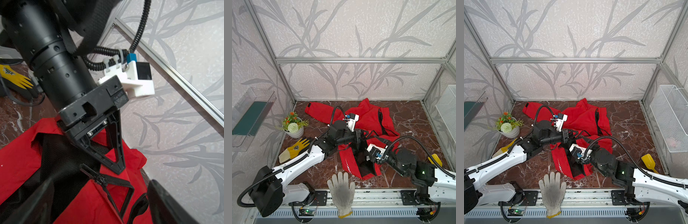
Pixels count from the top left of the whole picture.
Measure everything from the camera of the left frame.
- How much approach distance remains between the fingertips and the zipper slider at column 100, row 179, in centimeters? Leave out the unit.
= 4.7
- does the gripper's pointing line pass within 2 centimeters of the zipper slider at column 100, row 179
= No
